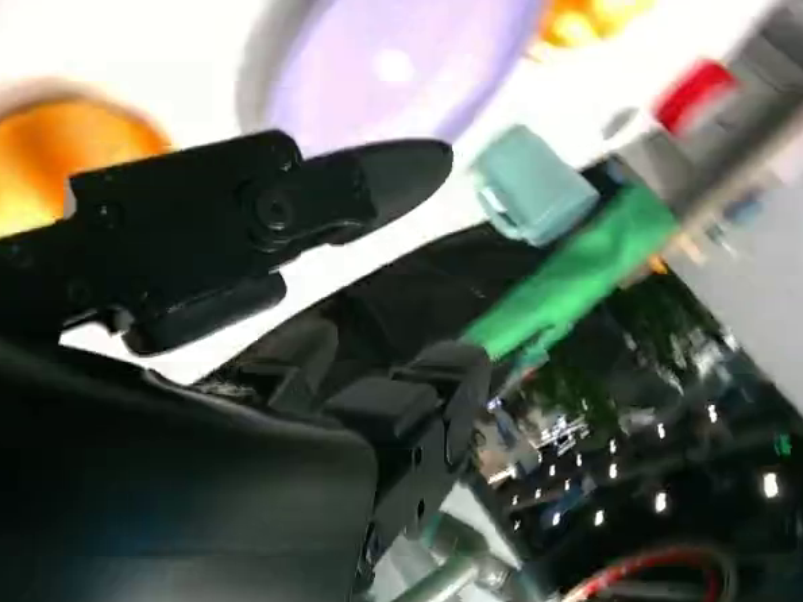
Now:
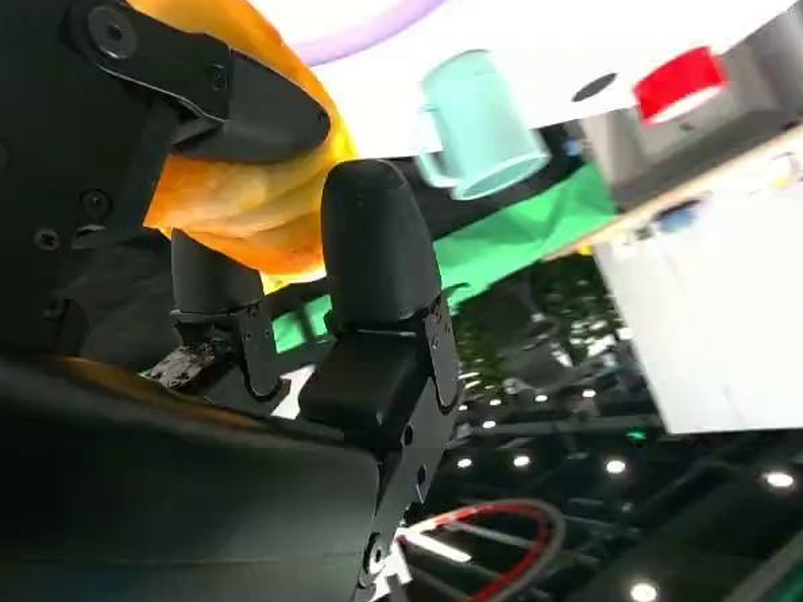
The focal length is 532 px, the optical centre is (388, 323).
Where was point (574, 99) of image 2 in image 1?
[605, 138]
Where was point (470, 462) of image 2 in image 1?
[604, 516]
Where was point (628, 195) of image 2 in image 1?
[684, 202]
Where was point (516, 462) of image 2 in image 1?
[656, 506]
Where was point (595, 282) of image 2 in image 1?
[681, 297]
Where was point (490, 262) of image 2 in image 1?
[569, 299]
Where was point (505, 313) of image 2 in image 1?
[597, 350]
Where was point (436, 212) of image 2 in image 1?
[507, 267]
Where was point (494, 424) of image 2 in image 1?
[620, 471]
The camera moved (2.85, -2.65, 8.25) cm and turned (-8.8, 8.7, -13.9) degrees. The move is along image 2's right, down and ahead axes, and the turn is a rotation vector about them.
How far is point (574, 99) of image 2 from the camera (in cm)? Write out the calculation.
In image 1: (605, 138)
Lens distortion: small
Without the rotation = (605, 138) rotated by (8.8, -8.7, 13.9) degrees = (573, 105)
Parallax in y = 105 - 99 = 6 px, too small to triangulate
Estimated depth ~ 60.7 cm
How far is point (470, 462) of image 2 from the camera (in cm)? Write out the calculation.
In image 1: (604, 516)
Lens distortion: small
Without the rotation = (604, 516) rotated by (8.8, -8.7, 13.9) degrees = (470, 455)
Parallax in y = 455 - 462 = -7 px, too small to triangulate
Estimated depth ~ 561.1 cm
